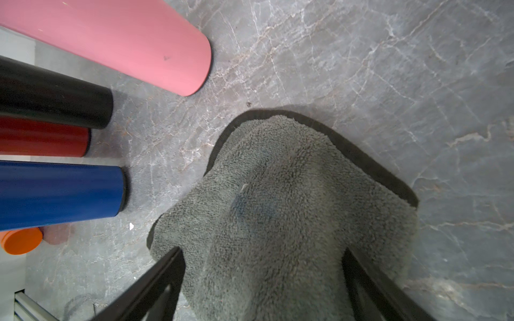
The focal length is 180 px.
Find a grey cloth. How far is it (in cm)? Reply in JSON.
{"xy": [263, 226], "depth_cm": 12.0}
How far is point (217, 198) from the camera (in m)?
0.146
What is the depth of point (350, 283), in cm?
8.6
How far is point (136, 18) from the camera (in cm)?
11.9
